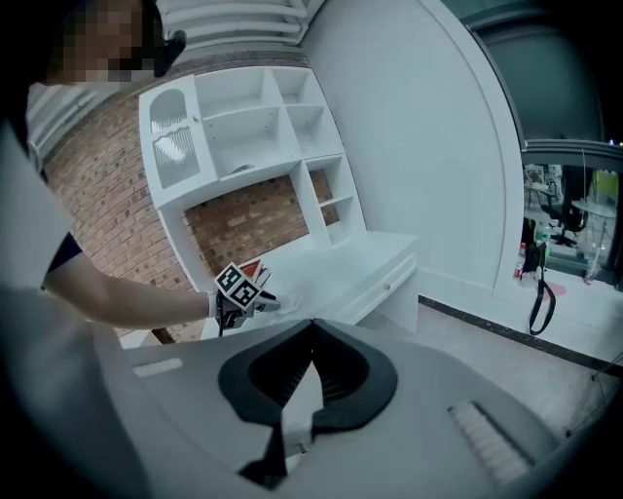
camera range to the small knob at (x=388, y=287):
518 millimeters
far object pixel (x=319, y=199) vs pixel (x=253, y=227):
Pixel (x=319, y=199)
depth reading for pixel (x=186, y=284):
741 millimeters
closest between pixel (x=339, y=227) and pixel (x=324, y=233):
Pixel (x=324, y=233)
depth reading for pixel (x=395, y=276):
558 millimeters
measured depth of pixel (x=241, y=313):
323 millimeters
